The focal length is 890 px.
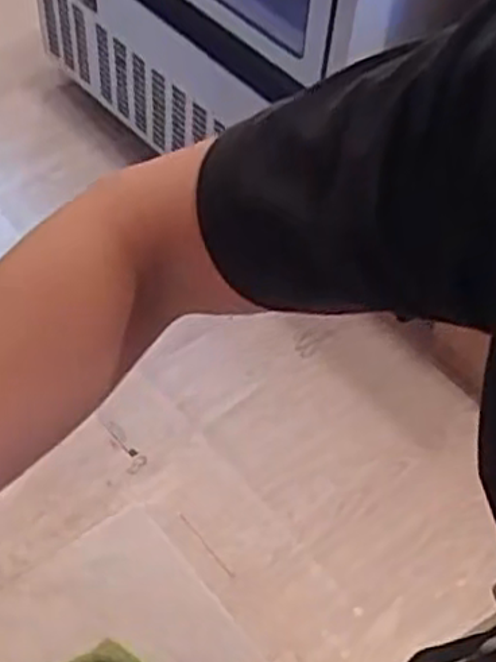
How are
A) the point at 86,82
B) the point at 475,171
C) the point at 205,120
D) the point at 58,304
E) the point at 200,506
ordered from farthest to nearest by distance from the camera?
1. the point at 86,82
2. the point at 205,120
3. the point at 200,506
4. the point at 58,304
5. the point at 475,171

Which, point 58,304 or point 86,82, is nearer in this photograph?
point 58,304

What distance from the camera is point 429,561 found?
153.0cm

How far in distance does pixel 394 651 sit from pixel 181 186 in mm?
1204

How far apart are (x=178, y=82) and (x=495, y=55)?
1661 mm

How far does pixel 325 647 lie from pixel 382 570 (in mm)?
180

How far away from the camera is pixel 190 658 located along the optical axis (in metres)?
0.546

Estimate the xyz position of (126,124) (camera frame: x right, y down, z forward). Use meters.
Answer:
(-0.294, -0.489, 2.163)

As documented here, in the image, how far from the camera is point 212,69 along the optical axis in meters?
1.690

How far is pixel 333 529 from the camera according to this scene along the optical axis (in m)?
1.586

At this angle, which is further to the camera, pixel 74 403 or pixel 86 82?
pixel 86 82

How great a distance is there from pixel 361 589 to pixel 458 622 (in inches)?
6.47

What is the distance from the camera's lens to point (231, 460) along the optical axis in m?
1.647

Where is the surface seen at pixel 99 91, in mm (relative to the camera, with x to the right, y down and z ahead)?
(-358, -568, 2162)

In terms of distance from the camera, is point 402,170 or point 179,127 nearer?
point 402,170

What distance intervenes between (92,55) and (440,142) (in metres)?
1.930

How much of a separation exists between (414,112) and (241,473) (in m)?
1.366

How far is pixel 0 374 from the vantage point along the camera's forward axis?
381 mm

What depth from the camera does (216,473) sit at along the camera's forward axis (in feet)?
5.322

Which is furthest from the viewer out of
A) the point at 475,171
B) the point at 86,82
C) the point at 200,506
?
the point at 86,82

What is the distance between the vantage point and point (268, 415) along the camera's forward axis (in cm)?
169.6

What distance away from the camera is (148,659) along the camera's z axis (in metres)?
0.539

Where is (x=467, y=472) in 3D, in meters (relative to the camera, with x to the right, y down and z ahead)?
(0.393, 0.257, 1.623)
